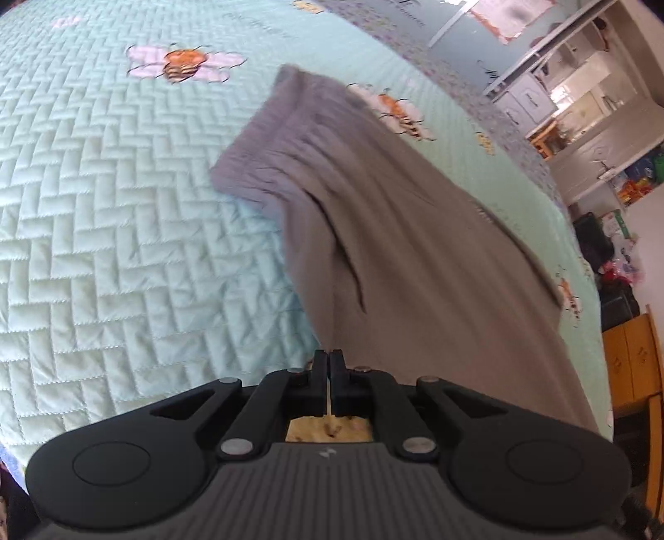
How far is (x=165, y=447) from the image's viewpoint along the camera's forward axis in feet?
0.186

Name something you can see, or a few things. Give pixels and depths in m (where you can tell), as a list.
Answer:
- mint quilted bed cover (125, 208): 0.170 m
- grey garment (374, 216)
- orange wooden cabinet (631, 357)

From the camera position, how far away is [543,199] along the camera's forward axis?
782mm

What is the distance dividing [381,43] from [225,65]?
591 millimetres

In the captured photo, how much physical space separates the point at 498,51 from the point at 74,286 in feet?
8.387

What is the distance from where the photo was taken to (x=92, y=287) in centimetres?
14.1

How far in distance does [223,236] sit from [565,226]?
1108mm

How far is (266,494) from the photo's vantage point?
0.048 meters

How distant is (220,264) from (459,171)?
44.2 cm

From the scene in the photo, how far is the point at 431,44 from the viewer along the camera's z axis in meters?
1.637

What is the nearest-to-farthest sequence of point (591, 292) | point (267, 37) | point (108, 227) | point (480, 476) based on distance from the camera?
point (480, 476)
point (108, 227)
point (267, 37)
point (591, 292)

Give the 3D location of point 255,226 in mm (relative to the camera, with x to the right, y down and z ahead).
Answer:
(-49, -39, 209)

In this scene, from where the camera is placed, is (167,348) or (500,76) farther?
(500,76)

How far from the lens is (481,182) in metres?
0.515

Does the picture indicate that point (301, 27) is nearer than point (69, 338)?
No

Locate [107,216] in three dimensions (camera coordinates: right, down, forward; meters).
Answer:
(-0.142, -0.043, 0.161)

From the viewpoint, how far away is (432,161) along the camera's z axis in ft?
1.397

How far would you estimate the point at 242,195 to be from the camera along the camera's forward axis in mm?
204
